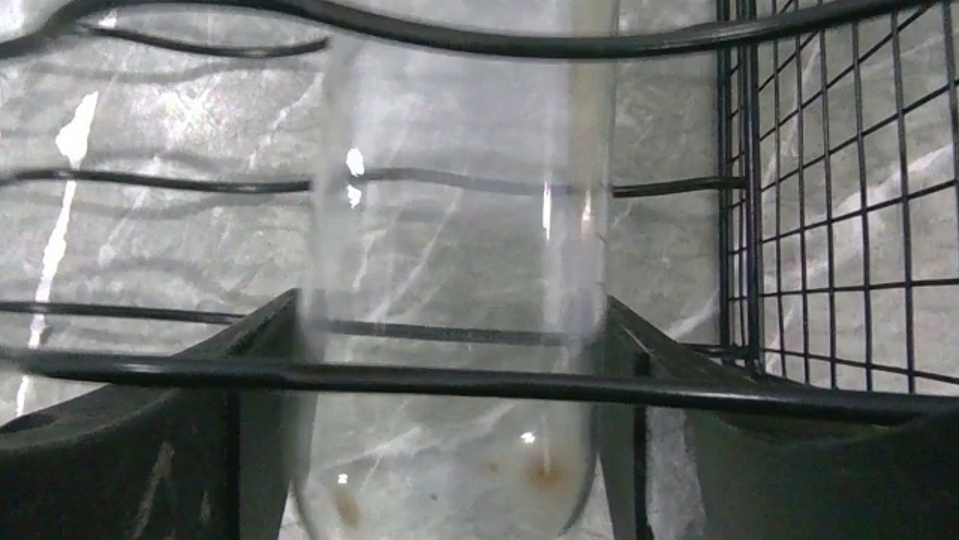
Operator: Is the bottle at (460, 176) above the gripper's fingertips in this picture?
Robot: yes
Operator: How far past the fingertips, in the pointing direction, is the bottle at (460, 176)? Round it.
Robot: 2 inches
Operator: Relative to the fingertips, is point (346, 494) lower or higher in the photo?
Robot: lower
